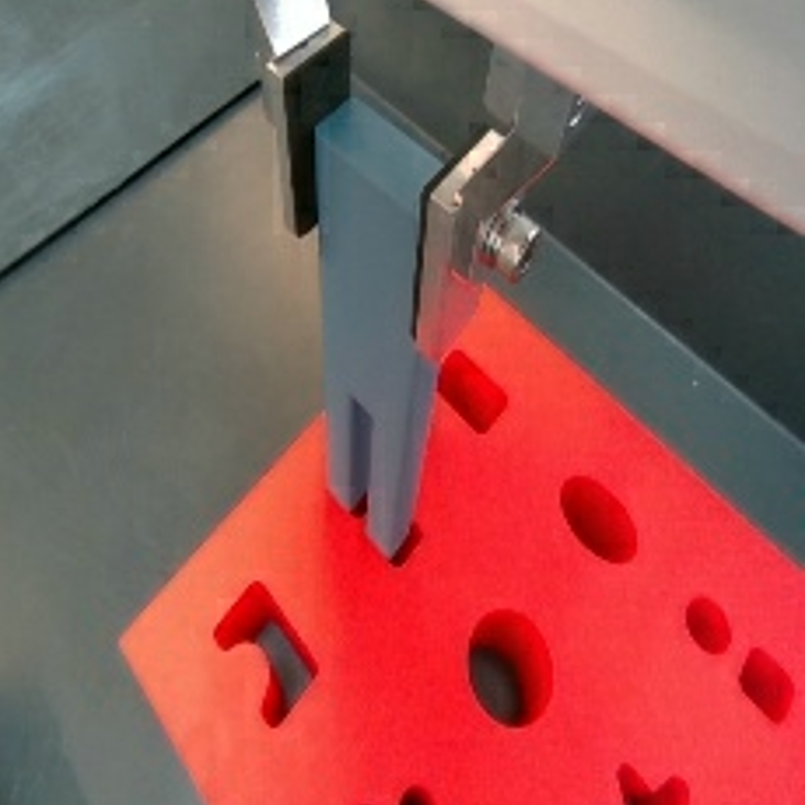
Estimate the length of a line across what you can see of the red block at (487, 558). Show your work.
Actual size ≈ 26.2 cm
Opposite edges: (194, 558), (785, 558)
Size in pixels = 785 − 194 = 591 px
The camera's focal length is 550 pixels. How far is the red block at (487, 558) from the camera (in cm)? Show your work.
Distance = focal length × actual size / size in pixels = 550 × 26.2 / 591 = 24.4 cm
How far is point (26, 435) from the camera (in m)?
0.326
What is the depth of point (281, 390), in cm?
33.8
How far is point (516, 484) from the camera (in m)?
0.256
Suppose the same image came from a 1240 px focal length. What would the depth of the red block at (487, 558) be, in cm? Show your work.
Distance = focal length × actual size / size in pixels = 1240 × 26.2 / 591 = 55.0 cm
